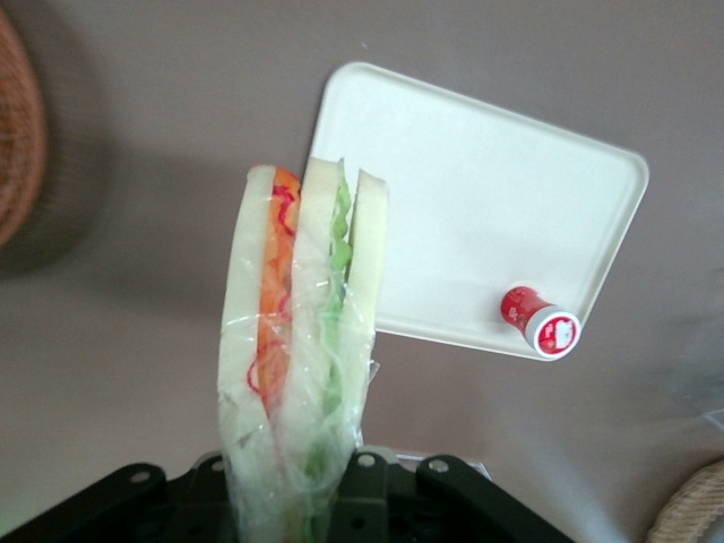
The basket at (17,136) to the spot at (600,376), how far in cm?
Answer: About 68.9 cm.
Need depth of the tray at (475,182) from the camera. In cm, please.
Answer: I'd estimate 47.2 cm.
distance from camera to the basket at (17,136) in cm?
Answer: I'd estimate 35.4 cm.
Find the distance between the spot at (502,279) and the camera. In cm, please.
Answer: I'd estimate 51.6 cm.
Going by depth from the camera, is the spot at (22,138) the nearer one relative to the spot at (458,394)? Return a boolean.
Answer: True
